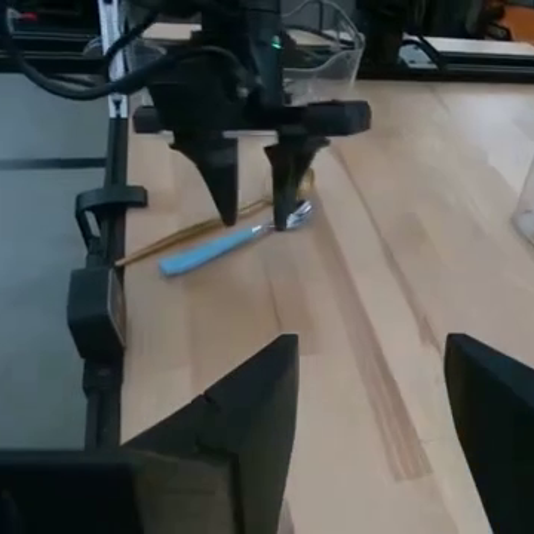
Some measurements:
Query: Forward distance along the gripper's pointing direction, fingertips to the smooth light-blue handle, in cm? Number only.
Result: 26.8
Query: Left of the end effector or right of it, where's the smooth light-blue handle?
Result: left
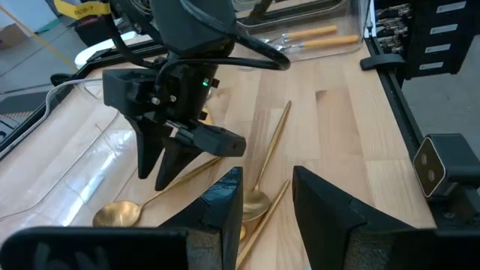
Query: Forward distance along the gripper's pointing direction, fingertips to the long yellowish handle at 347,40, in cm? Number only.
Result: 37.6
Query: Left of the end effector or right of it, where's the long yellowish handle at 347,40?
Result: right
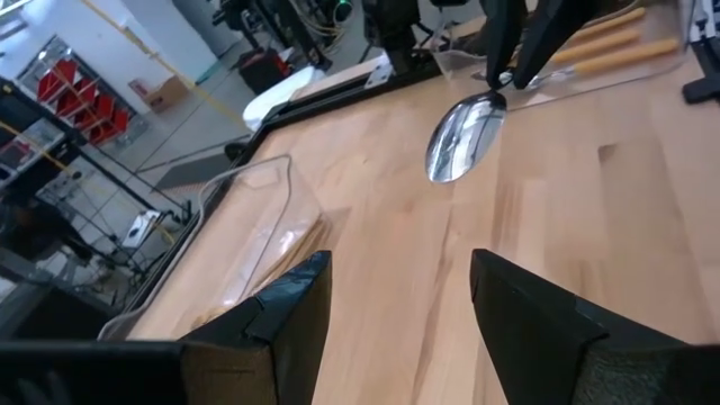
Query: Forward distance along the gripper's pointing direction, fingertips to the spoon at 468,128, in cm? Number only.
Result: 9.7
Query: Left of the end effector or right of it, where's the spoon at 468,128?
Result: right
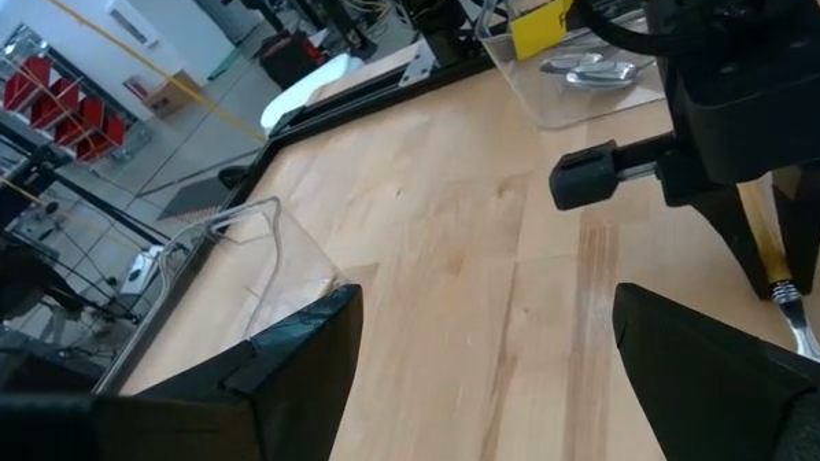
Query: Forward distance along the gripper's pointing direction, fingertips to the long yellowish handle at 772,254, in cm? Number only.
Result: 10.8
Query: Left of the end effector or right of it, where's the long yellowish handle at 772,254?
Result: right
